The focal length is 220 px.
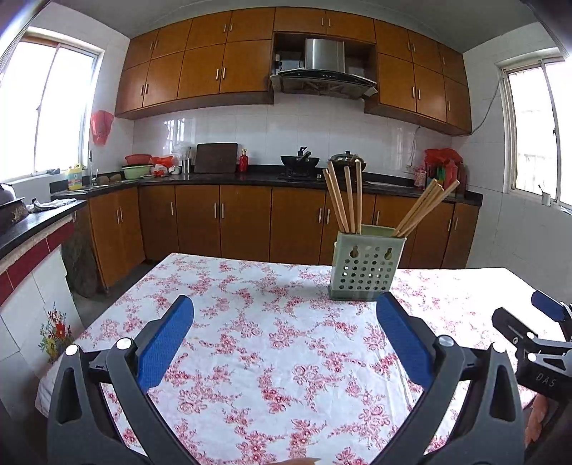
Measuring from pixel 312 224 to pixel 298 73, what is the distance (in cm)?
116.3

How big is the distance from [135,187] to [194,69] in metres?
1.120

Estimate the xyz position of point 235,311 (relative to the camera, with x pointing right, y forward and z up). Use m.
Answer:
(-0.087, 0.365, -0.138)

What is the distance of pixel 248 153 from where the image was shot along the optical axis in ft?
6.439

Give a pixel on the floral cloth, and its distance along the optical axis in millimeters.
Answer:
[257,336], 310 millimeters

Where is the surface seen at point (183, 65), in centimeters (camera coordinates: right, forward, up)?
(-90.3, 137.4, 147.9)

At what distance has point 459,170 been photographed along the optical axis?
1.562 metres

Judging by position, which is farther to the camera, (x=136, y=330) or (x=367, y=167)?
(x=367, y=167)

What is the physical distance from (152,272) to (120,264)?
1.312 meters

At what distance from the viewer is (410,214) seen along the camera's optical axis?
33.4cm

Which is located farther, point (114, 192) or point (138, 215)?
point (138, 215)

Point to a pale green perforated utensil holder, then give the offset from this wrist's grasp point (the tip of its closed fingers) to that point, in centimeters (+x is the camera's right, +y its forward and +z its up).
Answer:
[366,263], offset (15.2, 25.8, -2.2)

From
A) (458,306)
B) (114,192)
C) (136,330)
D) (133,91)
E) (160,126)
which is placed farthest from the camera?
(160,126)

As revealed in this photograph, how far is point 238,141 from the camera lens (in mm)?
1934

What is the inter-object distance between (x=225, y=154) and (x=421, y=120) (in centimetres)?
190.3

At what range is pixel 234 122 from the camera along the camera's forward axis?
6.185 ft

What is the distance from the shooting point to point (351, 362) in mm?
262

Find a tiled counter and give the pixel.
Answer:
[29,236]

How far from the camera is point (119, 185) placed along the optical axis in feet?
4.190

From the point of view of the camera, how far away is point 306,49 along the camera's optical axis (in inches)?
54.77
